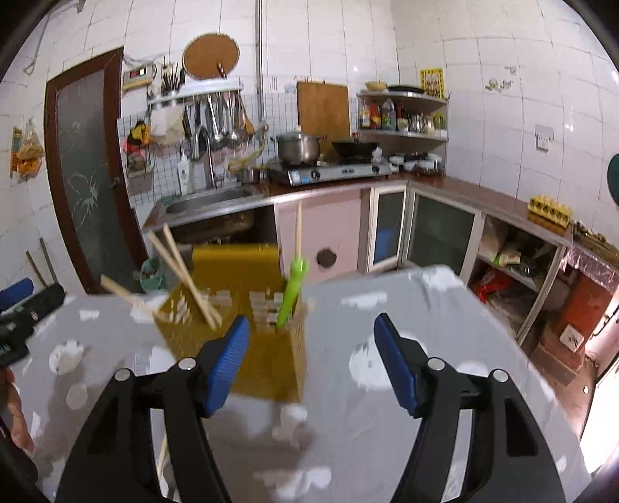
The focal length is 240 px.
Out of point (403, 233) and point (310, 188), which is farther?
point (403, 233)

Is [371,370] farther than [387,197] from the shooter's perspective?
No

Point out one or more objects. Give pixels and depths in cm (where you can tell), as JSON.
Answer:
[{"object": "meter", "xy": [137, 73]}, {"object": "bottles", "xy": [386, 114], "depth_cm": 159.3}]

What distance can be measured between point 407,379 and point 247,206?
3.319 ft

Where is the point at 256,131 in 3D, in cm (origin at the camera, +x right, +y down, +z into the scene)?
(-34.2, -78.1, 135.0)

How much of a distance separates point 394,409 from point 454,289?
28.4 centimetres

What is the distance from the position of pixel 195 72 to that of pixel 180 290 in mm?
1487

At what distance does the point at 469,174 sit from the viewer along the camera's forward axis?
58.33 inches

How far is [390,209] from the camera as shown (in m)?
1.459

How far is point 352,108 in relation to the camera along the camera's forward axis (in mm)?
1635

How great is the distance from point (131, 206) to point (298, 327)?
1.531 m

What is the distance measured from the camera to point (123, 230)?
3.998ft

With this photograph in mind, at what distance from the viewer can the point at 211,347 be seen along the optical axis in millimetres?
88

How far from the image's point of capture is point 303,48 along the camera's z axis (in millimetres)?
1248

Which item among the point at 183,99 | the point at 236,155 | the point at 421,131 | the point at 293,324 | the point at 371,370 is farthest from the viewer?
the point at 421,131

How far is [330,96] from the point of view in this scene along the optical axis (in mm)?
1491

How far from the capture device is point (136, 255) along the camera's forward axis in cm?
132.7

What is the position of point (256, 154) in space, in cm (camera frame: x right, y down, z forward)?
(-34.8, -64.7, 142.5)
